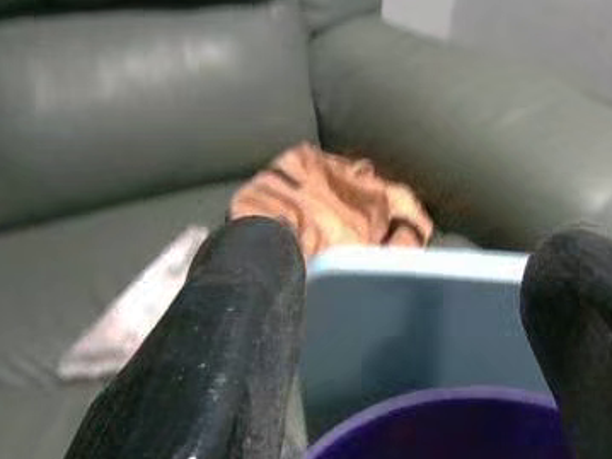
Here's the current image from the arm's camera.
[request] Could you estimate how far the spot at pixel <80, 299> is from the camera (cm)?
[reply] 77.1
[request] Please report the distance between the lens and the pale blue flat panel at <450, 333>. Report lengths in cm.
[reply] 46.4
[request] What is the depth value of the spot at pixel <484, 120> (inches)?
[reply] 33.2
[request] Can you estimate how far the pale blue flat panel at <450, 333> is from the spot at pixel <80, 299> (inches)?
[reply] 17.9
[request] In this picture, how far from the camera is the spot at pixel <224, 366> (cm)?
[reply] 6.5
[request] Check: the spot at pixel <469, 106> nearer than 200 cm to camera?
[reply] Yes.
